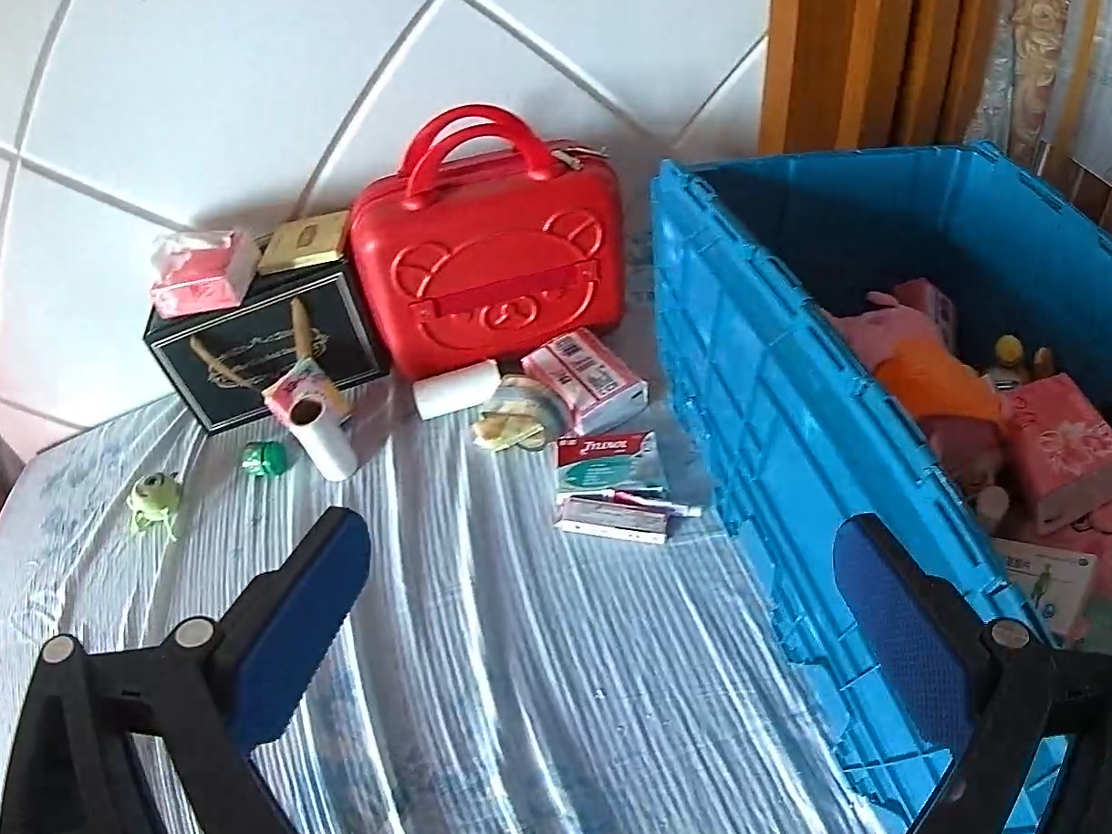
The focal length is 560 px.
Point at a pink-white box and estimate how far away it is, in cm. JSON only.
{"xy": [588, 380], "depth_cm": 60.6}
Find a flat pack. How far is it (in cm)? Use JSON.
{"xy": [617, 516], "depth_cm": 52.6}
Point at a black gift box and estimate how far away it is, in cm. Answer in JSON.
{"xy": [269, 346], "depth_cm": 58.6}
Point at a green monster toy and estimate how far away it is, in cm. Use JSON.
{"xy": [154, 496], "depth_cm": 49.7}
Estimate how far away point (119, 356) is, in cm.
60.7
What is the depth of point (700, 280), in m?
0.38
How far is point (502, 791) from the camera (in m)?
0.35
